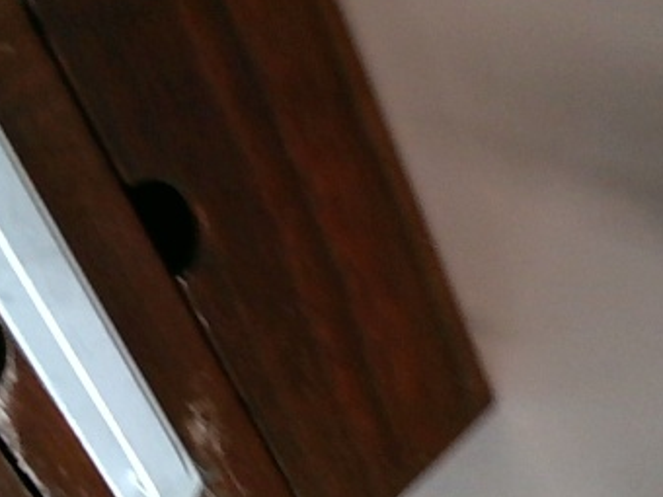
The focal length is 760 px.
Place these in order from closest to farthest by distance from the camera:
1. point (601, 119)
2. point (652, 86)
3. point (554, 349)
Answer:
point (652, 86), point (601, 119), point (554, 349)

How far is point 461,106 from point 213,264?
0.379 feet

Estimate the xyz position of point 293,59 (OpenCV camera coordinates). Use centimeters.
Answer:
(-1.6, -7.7, 30.7)

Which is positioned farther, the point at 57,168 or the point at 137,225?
the point at 137,225

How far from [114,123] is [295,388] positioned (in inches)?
5.59

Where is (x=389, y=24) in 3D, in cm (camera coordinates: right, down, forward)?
(2.2, -9.0, 30.7)

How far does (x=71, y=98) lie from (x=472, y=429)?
0.276 m

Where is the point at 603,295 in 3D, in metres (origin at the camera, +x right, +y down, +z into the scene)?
(0.104, 0.018, 0.307)

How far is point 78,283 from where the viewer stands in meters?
0.248

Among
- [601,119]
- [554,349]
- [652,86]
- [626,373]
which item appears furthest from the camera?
[554,349]

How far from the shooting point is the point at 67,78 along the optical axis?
0.804ft

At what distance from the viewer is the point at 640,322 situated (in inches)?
11.88

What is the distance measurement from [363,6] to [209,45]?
0.070 meters

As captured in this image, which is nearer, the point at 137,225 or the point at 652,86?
the point at 652,86

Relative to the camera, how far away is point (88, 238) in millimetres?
257

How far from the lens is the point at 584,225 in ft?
0.961

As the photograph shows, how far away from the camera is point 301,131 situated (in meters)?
0.314

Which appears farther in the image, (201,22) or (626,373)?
(626,373)

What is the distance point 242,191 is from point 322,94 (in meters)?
0.056

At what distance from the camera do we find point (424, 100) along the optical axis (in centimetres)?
31.8

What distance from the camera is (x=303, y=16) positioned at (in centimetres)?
30.7

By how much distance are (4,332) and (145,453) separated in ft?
0.235

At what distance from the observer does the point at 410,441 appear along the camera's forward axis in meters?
0.384
